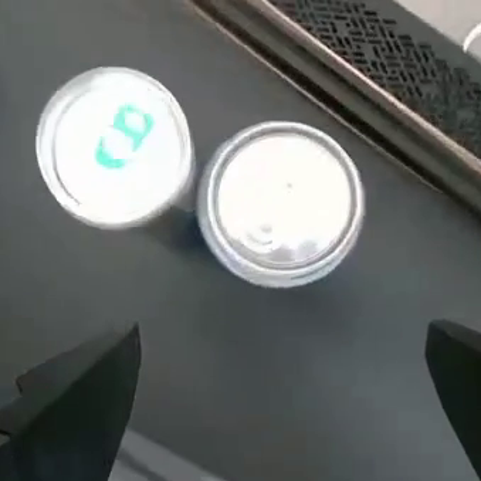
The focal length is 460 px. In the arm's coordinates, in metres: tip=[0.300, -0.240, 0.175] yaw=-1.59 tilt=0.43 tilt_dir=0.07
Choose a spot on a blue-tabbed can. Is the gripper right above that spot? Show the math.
Blue-tabbed can: at (114, 149)
Spot straight below the gripper: (267, 307)
Error right in the image ≈ -0.056 m
Error up in the image ≈ 0.060 m
Image right, in the arm's axes = (cos(yaw), sin(yaw)) = (cos(-1.59), sin(-1.59)) = (-0.019, -1.000)
Image up, in the arm's axes = (-sin(yaw), cos(yaw)) = (1.000, -0.019)
Move = error right * image right + error up * image up = -0.056 * (-0.019, -1.000) + 0.060 * (1.000, -0.019) = (0.061, 0.055) m
Target = tip + move = (0.300, -0.240) + (0.061, 0.055) = (0.361, -0.185) m
Distance to move = sqrt(0.061^2 + 0.055^2) = 0.082 m
Lined up (within 0.02 m)? 0.082 >= 0.02, so no
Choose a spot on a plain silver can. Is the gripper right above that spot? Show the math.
Plain silver can: at (280, 203)
Spot straight below the gripper: (267, 307)
Error right in the image ≈ 0.002 m
Error up in the image ≈ 0.042 m
Image right, in the arm's axes = (cos(yaw), sin(yaw)) = (cos(-1.59), sin(-1.59)) = (-0.019, -1.000)
Image up, in the arm's axes = (-sin(yaw), cos(yaw)) = (1.000, -0.019)
Move = error right * image right + error up * image up = 0.002 * (-0.019, -1.000) + 0.042 * (1.000, -0.019) = (0.042, -0.003) m
Target = tip + move = (0.300, -0.240) + (0.042, -0.003) = (0.342, -0.243) m
Distance to move = sqrt(0.042^2 + (-0.003)^2) = 0.042 m
Lined up (within 0.02 m)? 0.042 >= 0.02, so no
